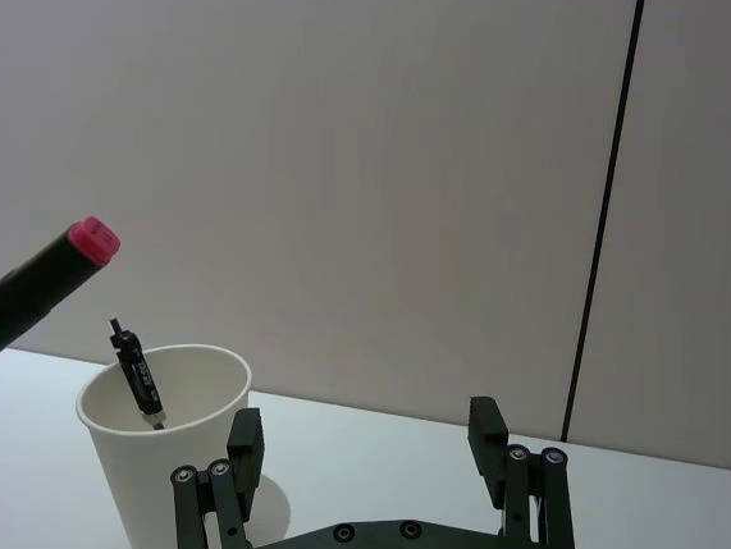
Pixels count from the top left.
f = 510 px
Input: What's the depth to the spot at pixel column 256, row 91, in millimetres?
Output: 356 millimetres.
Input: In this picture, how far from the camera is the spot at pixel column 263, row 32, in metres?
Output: 0.338 metres.
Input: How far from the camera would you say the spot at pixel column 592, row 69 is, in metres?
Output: 0.295 metres.
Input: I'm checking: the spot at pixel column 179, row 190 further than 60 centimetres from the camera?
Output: No.
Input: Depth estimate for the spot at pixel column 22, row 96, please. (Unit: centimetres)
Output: 41.0 centimetres.
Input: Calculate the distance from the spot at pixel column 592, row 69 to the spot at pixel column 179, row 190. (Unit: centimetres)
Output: 30.9 centimetres.
